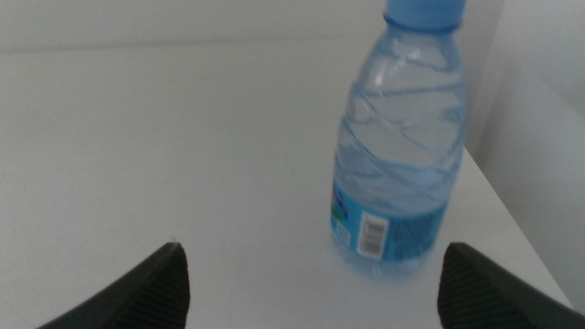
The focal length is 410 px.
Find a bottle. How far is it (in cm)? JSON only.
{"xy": [403, 124], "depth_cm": 18.1}
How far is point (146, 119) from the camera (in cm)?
37.8
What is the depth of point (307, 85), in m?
0.44
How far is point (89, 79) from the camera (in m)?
0.43
